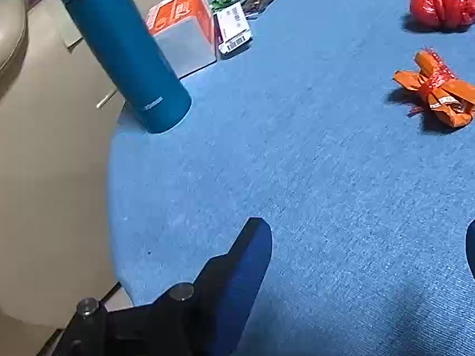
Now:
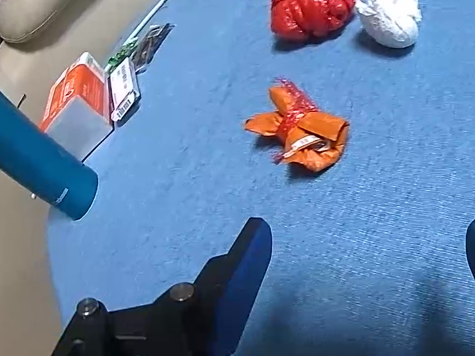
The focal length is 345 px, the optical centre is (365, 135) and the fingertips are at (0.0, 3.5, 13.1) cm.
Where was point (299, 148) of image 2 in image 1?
[445, 103]
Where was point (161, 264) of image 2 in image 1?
[271, 183]
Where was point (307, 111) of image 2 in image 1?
[449, 78]
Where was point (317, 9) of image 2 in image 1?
[456, 3]
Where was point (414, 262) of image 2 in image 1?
out of view
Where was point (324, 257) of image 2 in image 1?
[453, 196]
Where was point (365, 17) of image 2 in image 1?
out of view
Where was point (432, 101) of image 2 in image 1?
out of view
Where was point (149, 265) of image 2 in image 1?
[256, 182]
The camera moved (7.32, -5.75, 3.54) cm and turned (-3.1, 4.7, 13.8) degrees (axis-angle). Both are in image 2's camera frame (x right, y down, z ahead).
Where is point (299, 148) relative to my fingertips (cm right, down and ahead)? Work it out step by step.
Match in image 1: (445, 103)
Lens distortion: small
With the camera's turn undone = (445, 103) rotated by (3.1, -4.7, -13.8) degrees = (404, 70)
Disparity in x = 404 − 299 = 105 px
Pixels from centre = 404 − 365 = 39 px
Depth = (focal length × move right − pixels from centre × move ahead) ÷ disparity = (345 × 7.32 − 39 × 3.54) ÷ 105 = (2525.4 − 138.06) ÷ 105 = 2387.34 ÷ 105 = 22.7 cm
Right of the camera = (x − centre x) × depth ÷ focal length = (299 − 365) × 22.7 ÷ 345 = -4.3 cm
Down from the camera = (y − centre y) × depth ÷ focal length = (148 − 135) × 22.7 ÷ 345 = 0.9 cm
From the fingertips = (right, down, depth) − fingertips = (-4.3, 0.9, 22.7) − (0.0, 3.5, 13.1) = (-4.3, -2.6, 9.6) cm
Is that point where the fingertips would close? no
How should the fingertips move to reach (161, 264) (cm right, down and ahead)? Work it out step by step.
Match in image 1: (271, 183)
Lens distortion: too large to triangulate
Depth ≈ 22.3 cm
Right of the camera ≈ -16.2 cm
Down from the camera ≈ 10.2 cm
From the fingertips = (right, down, depth) − fingertips = (-16.2, 10.2, 22.3) − (0.0, 3.5, 13.1) = (-16.2, 6.7, 9.2) cm
Is that point where the fingertips would close? no
